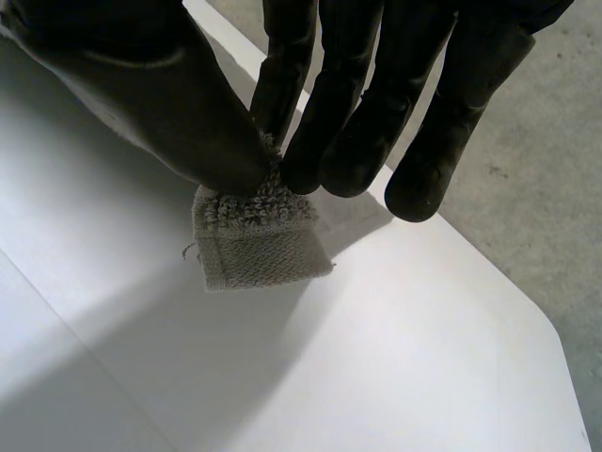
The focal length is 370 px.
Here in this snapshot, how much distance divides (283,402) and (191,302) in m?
0.07

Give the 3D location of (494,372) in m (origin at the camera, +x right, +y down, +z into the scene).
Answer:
(0.191, 0.145, 0.356)

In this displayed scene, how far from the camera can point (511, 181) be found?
1.805ft

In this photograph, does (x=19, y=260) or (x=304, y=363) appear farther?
(x=304, y=363)

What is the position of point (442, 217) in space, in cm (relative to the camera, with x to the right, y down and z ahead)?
(23.9, -0.8, 61.0)

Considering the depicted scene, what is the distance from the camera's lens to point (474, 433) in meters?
0.27

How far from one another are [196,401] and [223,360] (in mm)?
27

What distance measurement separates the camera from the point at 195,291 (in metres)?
0.22

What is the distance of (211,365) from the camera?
0.629 feet

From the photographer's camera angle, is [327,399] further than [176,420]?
Yes

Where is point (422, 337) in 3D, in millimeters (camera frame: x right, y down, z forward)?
(110, 101, 324)

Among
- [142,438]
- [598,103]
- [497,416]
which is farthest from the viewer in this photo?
[598,103]

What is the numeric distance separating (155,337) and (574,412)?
467 mm

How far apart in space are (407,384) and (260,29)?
0.62 metres

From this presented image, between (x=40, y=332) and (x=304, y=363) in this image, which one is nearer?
(x=40, y=332)

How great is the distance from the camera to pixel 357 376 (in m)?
0.24

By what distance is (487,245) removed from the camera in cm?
59.3

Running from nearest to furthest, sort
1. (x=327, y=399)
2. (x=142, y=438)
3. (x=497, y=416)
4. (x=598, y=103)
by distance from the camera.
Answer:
(x=142, y=438) < (x=327, y=399) < (x=497, y=416) < (x=598, y=103)

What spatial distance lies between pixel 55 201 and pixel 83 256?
4.3 centimetres

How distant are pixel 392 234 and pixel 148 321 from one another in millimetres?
320

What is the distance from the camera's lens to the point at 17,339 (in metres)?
0.15

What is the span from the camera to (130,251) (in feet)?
0.70

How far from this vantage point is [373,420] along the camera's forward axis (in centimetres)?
22.7
